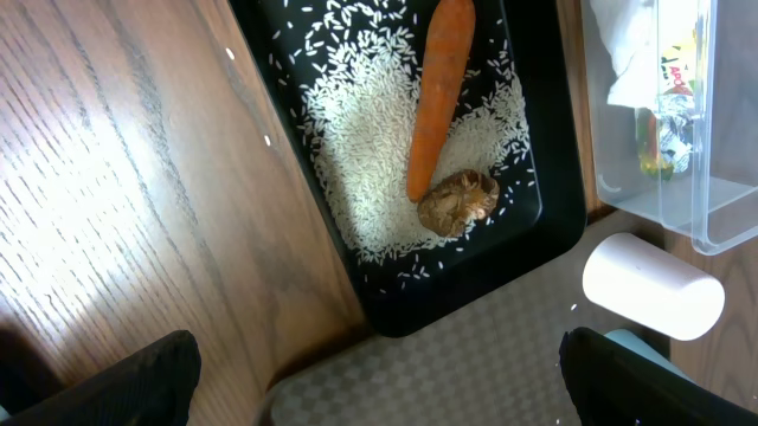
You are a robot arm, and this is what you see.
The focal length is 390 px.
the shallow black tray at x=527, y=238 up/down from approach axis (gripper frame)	down by 9.1 centimeters
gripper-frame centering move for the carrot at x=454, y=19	right by 4.4 centimeters and up by 7.6 centimeters
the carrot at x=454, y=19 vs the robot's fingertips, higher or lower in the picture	higher
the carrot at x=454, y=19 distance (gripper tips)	21.2 centimeters
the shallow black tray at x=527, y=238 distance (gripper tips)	26.5 centimeters
